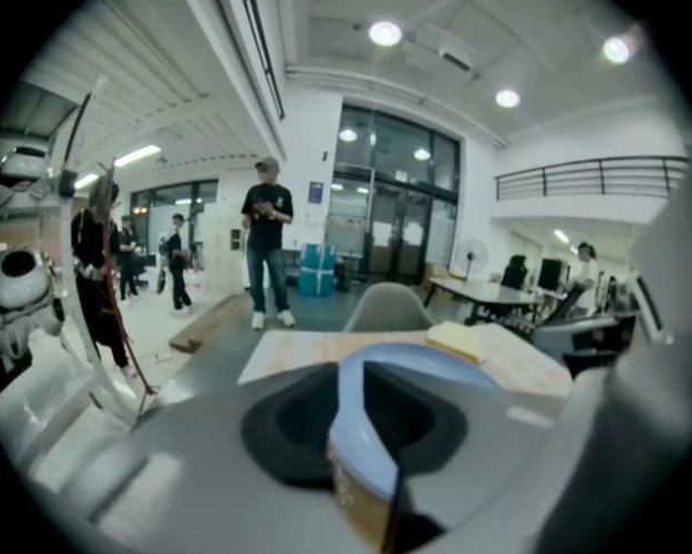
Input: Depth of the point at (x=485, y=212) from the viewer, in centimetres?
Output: 381.9
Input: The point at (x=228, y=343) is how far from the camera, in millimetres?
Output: 1384
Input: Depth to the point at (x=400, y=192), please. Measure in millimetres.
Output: 3699
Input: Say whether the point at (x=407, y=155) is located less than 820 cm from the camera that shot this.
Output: Yes.
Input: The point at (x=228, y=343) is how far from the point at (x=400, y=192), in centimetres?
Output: 427.9
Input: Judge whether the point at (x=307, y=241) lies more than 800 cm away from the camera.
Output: No.
